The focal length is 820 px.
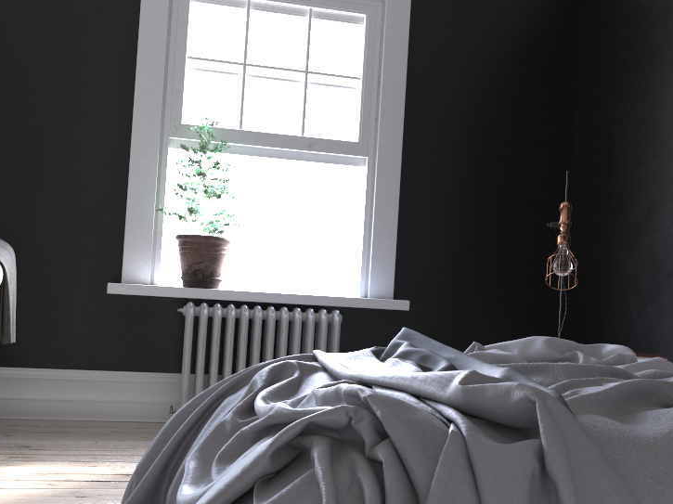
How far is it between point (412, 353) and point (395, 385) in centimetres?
69

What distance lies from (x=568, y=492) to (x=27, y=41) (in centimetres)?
497

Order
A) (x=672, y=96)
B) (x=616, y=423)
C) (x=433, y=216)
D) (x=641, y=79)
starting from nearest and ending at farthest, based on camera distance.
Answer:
(x=616, y=423) → (x=672, y=96) → (x=641, y=79) → (x=433, y=216)

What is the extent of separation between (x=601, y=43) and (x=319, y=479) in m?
5.14

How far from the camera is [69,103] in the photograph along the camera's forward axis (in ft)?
18.1

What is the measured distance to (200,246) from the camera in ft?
17.5

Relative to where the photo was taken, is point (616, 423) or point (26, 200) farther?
point (26, 200)

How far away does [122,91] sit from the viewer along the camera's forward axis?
5579mm

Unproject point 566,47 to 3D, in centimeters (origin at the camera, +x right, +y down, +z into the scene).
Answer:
(176, -156, 626)

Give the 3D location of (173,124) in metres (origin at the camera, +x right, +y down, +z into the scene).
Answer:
(-1.08, -0.84, 5.53)

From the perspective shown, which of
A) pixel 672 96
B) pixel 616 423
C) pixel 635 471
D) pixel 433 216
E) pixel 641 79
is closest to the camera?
pixel 635 471

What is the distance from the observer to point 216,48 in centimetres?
563

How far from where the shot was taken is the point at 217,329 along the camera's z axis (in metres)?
5.27

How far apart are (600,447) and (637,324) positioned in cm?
366

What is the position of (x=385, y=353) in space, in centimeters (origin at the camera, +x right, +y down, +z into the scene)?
(18, 37, 298)

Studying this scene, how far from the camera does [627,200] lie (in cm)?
545

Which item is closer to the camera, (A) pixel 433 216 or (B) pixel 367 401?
(B) pixel 367 401

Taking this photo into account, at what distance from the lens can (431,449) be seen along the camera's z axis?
1.67 metres

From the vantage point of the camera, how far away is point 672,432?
1.95m

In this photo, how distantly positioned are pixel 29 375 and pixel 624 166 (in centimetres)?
417

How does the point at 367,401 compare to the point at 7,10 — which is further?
the point at 7,10

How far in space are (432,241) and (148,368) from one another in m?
2.18

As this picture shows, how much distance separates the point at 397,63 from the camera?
583 cm
